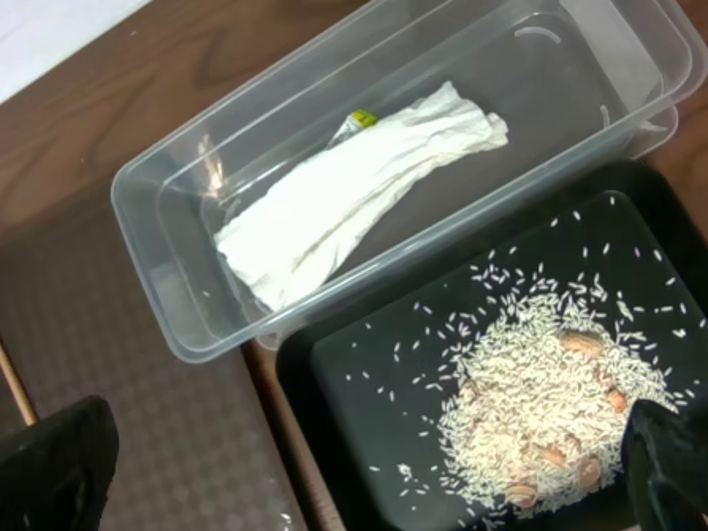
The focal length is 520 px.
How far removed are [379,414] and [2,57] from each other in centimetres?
43.5

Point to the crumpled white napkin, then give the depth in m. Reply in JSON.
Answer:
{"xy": [352, 187], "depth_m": 0.339}

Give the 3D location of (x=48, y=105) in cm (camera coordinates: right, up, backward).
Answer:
(-27.9, 14.6, -46.8)

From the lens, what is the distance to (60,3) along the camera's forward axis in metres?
0.416

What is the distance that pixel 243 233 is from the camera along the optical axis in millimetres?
352

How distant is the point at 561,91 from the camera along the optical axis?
1.121 feet

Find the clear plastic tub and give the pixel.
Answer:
(176, 316)

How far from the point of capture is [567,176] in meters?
0.310

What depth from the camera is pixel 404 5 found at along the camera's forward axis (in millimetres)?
296

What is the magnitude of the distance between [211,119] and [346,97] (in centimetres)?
9.5

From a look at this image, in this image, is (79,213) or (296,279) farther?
(79,213)

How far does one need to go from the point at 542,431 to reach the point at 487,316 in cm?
8.2

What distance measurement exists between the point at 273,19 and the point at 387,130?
6.37 inches

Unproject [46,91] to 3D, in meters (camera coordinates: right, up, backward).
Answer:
(-0.282, 0.160, -0.470)

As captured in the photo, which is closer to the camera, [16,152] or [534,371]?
[534,371]

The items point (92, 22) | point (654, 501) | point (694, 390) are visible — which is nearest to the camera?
point (654, 501)

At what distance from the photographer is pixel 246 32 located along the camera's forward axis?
418 millimetres

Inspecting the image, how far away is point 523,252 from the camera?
0.345m

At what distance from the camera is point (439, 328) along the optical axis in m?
0.357
